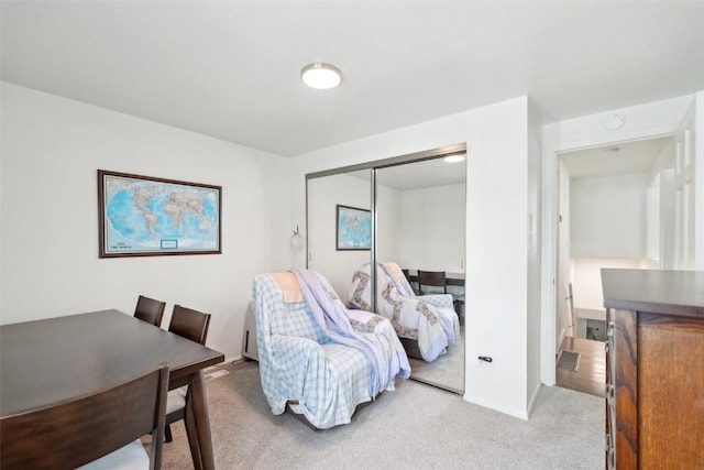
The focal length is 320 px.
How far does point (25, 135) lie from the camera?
7.01 feet

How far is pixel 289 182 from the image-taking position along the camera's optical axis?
12.9ft

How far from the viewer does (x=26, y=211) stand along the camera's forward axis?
214 centimetres

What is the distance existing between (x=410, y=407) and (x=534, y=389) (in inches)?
40.8

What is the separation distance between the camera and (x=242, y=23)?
4.99 ft

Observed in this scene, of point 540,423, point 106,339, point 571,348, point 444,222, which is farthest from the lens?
point 571,348

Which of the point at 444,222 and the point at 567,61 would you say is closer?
the point at 567,61

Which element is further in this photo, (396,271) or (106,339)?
(396,271)

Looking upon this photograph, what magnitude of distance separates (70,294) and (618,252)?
21.2 ft

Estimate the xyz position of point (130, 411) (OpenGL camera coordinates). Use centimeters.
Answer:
(-66, -52, -94)

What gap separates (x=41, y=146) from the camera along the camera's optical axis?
220 centimetres

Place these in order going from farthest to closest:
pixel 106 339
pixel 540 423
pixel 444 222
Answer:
pixel 444 222 → pixel 540 423 → pixel 106 339

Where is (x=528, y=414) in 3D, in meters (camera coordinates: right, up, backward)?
(1.28, -1.30, -2.29)

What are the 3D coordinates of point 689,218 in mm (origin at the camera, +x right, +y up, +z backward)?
(2324, 114, -2174)

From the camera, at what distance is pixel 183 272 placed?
2943mm

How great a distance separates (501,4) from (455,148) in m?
1.25

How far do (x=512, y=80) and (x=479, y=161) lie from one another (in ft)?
1.96

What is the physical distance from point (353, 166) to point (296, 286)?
138 cm

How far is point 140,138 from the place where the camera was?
106 inches

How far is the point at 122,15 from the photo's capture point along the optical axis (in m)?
1.47

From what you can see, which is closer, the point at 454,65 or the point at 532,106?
the point at 454,65

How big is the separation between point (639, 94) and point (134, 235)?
3980 mm

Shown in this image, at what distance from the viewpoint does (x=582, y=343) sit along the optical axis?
3.92 metres
